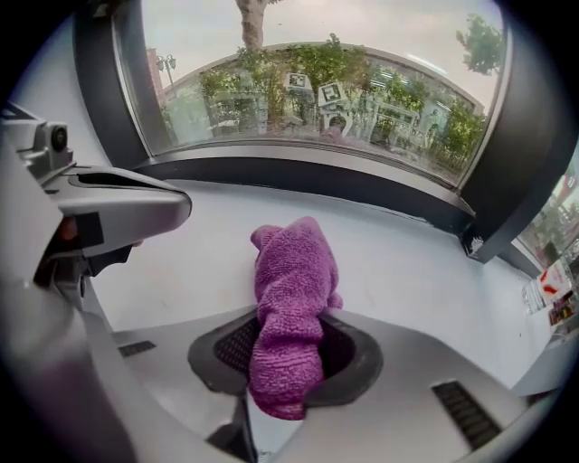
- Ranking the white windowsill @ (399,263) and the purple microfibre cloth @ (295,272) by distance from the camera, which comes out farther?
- The white windowsill is more distant.
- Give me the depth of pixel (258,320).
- It's 78 millimetres away.
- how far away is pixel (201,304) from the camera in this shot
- 119 millimetres or so.
